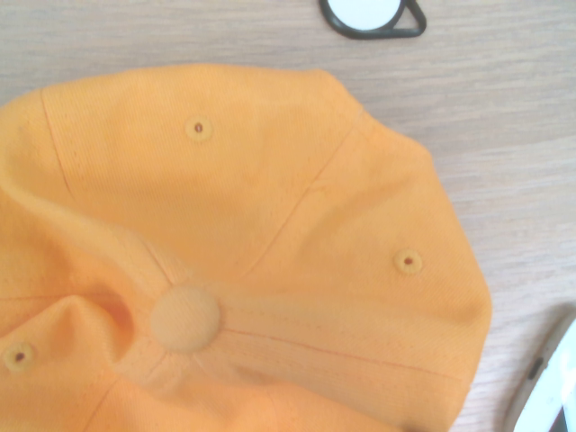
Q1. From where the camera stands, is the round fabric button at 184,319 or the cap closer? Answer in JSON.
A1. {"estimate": "round fabric button"}

